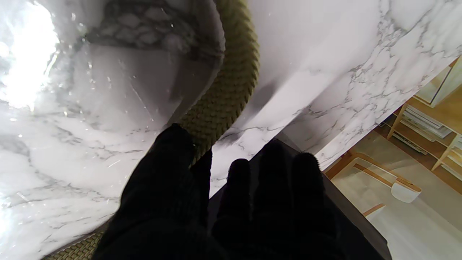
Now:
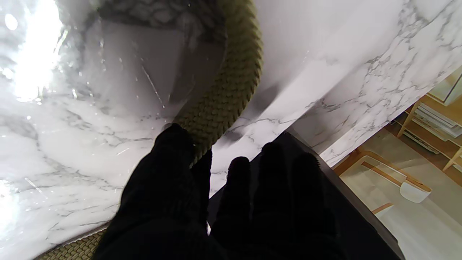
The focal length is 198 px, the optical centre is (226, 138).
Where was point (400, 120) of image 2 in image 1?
[389, 122]
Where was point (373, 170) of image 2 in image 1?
[365, 172]
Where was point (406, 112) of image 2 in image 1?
[394, 114]
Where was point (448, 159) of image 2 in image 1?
[436, 159]
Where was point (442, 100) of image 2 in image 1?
[429, 102]
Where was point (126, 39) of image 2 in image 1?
[114, 60]
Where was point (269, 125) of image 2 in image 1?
[258, 132]
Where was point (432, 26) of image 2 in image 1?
[411, 35]
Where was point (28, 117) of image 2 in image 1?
[19, 136]
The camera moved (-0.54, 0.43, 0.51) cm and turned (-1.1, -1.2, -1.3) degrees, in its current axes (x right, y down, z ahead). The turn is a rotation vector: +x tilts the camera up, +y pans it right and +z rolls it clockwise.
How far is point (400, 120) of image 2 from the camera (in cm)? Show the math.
In image 1: (389, 122)
Lens distortion: small
Corrected for the turn = (389, 122) rotated by (1.1, 1.2, 1.3) degrees = (397, 122)
Shift in x = 397 − 400 = -3 px, too small to triangulate
Estimated depth ≈ 51.7 cm
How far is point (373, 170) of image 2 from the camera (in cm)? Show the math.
In image 1: (365, 172)
Lens distortion: small
Corrected for the turn = (365, 172) rotated by (1.1, 1.2, 1.3) degrees = (370, 172)
Shift in x = 370 − 373 = -3 px, too small to triangulate
Estimated depth ≈ 50.6 cm
